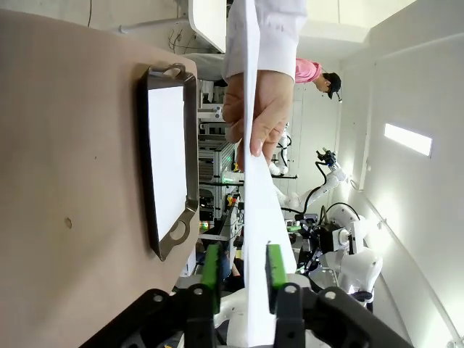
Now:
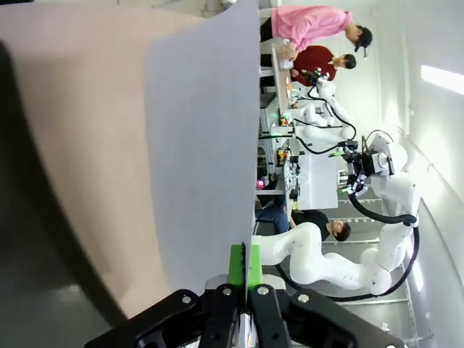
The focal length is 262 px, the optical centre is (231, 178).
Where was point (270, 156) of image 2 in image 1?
[218, 201]
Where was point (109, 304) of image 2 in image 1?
out of view
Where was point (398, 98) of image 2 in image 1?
[356, 153]
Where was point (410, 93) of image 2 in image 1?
[369, 149]
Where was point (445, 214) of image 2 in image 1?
[394, 271]
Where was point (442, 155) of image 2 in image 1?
[396, 212]
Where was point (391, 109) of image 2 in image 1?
[347, 162]
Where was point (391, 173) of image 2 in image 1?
[351, 253]
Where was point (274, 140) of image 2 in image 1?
[224, 186]
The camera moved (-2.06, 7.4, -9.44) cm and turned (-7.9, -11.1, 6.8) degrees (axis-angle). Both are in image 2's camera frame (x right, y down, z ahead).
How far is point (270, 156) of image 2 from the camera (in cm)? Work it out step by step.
Same point in image 1: (218, 201)
Lens distortion: small
Corrected for the turn = (218, 201) rotated by (7.9, 11.1, -6.8) degrees = (270, 163)
Shift in y = 163 - 156 = 7 px, too small to triangulate
Estimated depth ≈ 259.4 cm
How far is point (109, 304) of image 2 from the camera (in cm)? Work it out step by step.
Same point in image 1: out of view, so can't triangulate
Estimated depth ≈ 27.0 cm
